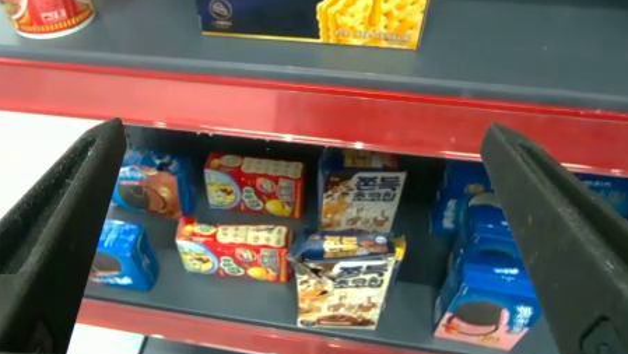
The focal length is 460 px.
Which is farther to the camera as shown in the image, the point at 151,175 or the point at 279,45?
the point at 151,175

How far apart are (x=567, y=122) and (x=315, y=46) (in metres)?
0.18

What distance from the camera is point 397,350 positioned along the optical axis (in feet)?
2.05

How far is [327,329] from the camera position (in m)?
0.63

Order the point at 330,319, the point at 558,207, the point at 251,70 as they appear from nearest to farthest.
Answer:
the point at 558,207 < the point at 251,70 < the point at 330,319

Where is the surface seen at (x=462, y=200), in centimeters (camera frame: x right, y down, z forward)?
(21.4, 3.4, 69.1)

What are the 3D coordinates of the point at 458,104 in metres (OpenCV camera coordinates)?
(0.094, -0.048, 0.310)

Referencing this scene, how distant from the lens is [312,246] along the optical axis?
546mm

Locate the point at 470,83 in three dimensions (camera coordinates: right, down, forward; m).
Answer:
(0.103, -0.063, 0.314)

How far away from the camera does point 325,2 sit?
12.68 inches

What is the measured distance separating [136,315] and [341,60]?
1.665 ft

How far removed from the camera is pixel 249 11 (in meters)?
0.33

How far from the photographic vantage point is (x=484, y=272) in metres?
0.55

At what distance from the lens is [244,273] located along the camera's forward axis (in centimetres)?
66.1

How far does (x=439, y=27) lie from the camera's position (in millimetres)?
363

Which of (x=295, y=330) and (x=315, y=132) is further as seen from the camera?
(x=295, y=330)

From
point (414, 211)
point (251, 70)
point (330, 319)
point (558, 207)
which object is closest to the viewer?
point (558, 207)

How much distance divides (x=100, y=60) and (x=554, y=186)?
1.093 ft

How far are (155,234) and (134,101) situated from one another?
40.8 cm

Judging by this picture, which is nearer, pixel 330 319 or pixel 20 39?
pixel 20 39

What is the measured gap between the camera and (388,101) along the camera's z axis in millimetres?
313

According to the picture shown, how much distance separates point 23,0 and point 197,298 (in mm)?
449

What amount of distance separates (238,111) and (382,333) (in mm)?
423
